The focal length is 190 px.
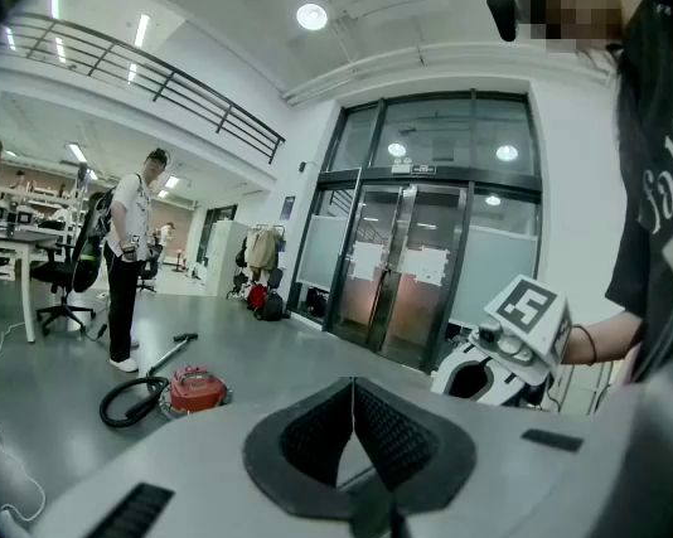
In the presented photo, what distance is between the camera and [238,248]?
4038 millimetres

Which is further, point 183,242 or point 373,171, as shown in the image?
point 183,242

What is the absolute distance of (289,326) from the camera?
2.899 m

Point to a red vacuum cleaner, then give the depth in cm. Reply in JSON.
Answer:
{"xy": [195, 389], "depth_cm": 57.3}

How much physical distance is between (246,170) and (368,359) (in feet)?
13.135

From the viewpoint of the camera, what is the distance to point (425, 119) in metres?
2.700

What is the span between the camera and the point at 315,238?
3487mm

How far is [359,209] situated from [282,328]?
2223 millimetres

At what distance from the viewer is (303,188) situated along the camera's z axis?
340.4 cm

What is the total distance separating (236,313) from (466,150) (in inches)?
174.73

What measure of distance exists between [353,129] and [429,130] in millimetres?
1602

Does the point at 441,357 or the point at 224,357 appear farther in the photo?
the point at 441,357

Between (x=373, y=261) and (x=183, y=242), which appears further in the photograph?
(x=183, y=242)

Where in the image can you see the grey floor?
[58, 373]

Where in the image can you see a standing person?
(131,261)

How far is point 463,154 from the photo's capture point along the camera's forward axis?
2.277 m

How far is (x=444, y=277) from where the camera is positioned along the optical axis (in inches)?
84.51

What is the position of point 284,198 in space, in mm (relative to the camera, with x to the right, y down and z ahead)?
(-1046, -1408, 3653)

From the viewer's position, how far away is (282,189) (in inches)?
146.93

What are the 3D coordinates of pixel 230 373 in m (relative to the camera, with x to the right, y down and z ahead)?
(-0.905, 0.857, 1.356)
